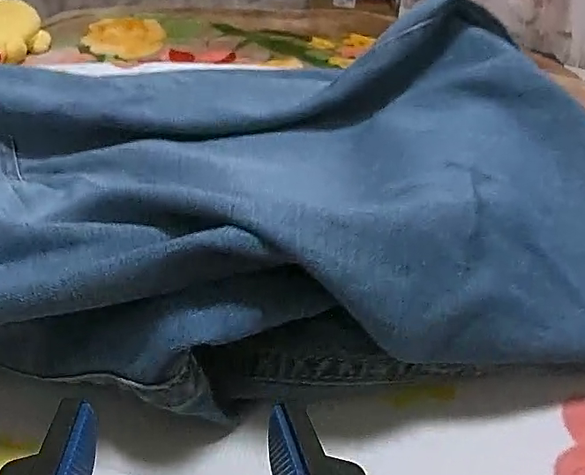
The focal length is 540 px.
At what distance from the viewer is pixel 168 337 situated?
15.9 centimetres

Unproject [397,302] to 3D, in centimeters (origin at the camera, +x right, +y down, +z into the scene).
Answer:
(3.1, 1.8, 16.3)

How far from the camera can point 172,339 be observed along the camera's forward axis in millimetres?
159

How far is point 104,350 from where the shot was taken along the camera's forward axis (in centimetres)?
16.6

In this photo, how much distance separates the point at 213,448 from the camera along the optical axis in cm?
17.5

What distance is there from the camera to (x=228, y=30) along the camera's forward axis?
126.9 centimetres

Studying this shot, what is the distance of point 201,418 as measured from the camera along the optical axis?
0.602ft

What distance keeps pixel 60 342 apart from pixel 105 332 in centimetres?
1.8

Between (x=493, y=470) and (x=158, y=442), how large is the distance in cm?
11.5

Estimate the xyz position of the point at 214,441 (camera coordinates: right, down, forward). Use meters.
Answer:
(-0.024, 0.066, 0.178)

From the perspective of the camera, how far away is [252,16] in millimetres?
1358

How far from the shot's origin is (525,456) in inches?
7.08

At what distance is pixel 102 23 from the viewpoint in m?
1.270

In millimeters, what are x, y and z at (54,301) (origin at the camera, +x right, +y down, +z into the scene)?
(-67, 18, 152)
